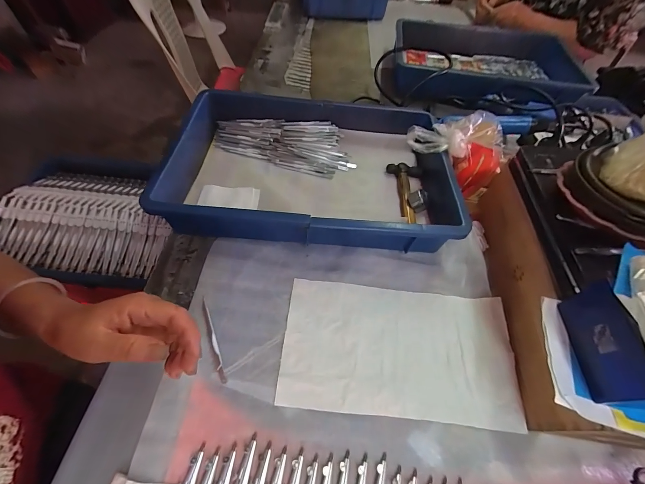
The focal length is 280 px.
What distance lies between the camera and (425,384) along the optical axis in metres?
0.32

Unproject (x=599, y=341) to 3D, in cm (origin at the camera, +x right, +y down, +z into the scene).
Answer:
(23.3, 8.3, 23.4)

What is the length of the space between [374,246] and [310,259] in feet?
0.32

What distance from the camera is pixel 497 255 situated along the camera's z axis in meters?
0.41

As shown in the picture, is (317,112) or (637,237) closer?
(637,237)

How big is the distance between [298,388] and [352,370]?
6.4cm

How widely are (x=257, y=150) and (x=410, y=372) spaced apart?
1.435ft

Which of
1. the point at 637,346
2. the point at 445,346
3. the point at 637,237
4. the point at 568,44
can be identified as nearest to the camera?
the point at 637,346

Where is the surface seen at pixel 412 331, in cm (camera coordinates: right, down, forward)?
(11.4, 11.4, 35.5)

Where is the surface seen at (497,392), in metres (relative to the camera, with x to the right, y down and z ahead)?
(0.202, 0.173, 0.321)

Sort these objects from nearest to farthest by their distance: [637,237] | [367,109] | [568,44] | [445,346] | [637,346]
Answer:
[637,346] → [637,237] → [445,346] → [367,109] → [568,44]

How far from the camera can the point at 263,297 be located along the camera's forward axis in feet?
1.21

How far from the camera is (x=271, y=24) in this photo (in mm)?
872

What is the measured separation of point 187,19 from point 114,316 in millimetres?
2423

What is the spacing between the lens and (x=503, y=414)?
0.31 m

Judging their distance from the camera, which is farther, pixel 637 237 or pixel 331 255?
pixel 331 255

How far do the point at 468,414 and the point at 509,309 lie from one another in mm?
140

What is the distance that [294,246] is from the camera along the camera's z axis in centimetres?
41.3

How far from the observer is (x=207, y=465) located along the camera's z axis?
10.53 inches

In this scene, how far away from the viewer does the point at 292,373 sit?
0.32 m

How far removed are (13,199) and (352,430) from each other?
757mm

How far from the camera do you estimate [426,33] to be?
76.6 centimetres

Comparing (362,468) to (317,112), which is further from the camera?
(317,112)
